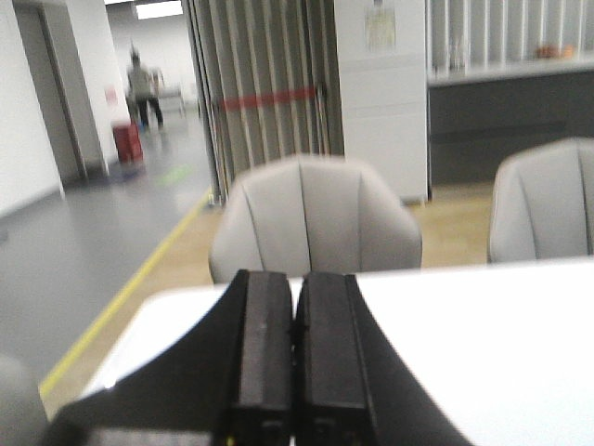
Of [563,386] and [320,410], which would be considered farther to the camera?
[563,386]

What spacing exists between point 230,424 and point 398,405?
0.026m

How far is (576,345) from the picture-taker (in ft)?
2.057

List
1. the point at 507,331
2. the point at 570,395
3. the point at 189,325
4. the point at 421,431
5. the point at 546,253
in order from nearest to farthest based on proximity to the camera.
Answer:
the point at 421,431, the point at 570,395, the point at 507,331, the point at 189,325, the point at 546,253

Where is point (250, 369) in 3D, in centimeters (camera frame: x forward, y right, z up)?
(8.0, -0.8, -2.9)

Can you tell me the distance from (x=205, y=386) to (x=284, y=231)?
1.084 metres

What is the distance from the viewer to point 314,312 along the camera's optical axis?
3.78 inches

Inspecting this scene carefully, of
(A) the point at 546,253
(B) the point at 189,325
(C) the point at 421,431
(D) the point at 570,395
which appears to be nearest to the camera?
(C) the point at 421,431

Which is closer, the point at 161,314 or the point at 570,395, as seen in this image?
the point at 570,395

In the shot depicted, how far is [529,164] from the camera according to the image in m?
1.034

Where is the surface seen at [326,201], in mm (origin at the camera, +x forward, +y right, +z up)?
(1155, 72, 3)

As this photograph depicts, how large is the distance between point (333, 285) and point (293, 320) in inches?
0.56

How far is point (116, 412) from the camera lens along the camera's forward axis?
6.2 cm

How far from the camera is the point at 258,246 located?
1128 mm

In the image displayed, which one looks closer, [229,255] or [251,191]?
[229,255]

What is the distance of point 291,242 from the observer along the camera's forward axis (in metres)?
1.160

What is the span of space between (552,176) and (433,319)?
1.717ft

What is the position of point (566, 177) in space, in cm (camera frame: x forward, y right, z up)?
(102.4, 59.9, 5.4)

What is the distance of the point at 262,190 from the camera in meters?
1.137

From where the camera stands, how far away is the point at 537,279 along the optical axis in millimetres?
802

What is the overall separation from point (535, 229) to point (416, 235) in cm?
25.4

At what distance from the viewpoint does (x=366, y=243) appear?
1122 mm

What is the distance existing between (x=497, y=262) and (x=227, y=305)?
941 mm
